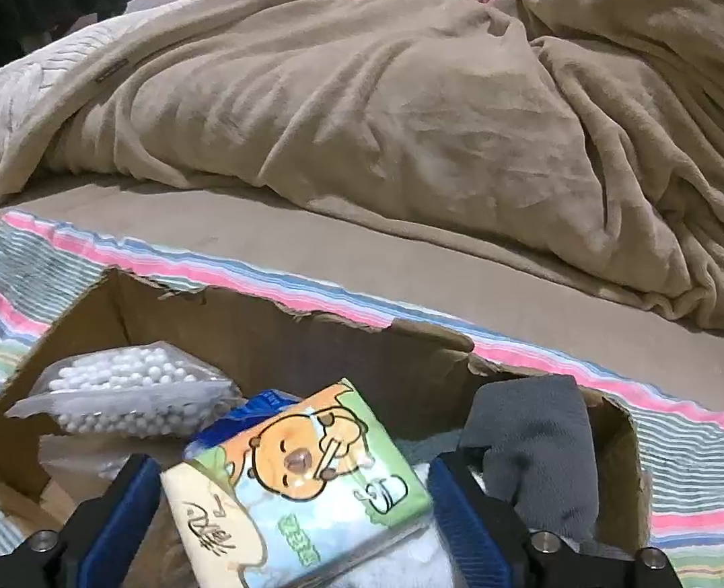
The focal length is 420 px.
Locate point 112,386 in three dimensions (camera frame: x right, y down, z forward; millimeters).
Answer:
(-90, 32, 128)

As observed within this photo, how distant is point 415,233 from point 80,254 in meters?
0.297

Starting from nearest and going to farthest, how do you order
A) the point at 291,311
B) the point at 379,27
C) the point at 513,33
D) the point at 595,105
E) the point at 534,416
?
the point at 534,416
the point at 291,311
the point at 595,105
the point at 513,33
the point at 379,27

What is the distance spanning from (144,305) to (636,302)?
1.374 ft

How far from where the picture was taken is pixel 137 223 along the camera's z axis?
1.290 feet

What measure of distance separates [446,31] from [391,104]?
0.765 ft

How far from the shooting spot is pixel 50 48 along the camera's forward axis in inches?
16.30

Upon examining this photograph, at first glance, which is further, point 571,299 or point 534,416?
point 571,299

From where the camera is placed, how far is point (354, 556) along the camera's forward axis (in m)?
0.090

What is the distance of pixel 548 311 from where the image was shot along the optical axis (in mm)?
330

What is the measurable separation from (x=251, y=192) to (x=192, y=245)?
11.0 centimetres

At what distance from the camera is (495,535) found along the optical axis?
7.4 cm

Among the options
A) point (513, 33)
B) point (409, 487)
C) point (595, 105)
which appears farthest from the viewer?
point (513, 33)

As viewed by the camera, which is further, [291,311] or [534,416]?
[291,311]

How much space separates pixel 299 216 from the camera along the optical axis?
40.7cm

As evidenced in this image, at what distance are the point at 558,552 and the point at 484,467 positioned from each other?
6.2cm

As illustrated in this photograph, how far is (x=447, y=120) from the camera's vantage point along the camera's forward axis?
1.121 feet

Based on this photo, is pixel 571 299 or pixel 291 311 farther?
pixel 571 299

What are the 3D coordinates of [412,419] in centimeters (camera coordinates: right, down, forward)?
(2.3, 5.4, 17.5)

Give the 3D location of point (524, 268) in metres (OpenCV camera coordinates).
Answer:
(0.151, -0.027, 0.364)

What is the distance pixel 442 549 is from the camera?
0.314 ft

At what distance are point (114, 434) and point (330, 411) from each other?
0.085 meters

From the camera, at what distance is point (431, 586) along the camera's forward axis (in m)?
0.089
